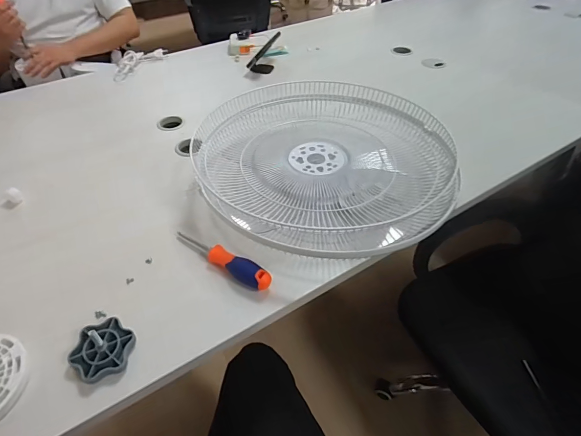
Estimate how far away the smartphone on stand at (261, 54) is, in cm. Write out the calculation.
Edges: (280, 32), (247, 68)
Physical size across the line of sight ~ 15.1 cm
Apparent size = sqrt((280 - 247)**2 + (68 - 32)**2) = 49 px
Focal length ~ 350 px
Distance = focal length * physical size / apparent size = 350 * 15.1 / 49 = 107.9 cm
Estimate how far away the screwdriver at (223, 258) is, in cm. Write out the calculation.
Edges: (178, 231), (269, 288)
Physical size across the line of sight ~ 16.4 cm
Apparent size = sqrt((269 - 178)**2 + (288 - 231)**2) = 107 px
Distance = focal length * physical size / apparent size = 350 * 16.4 / 107 = 53.6 cm
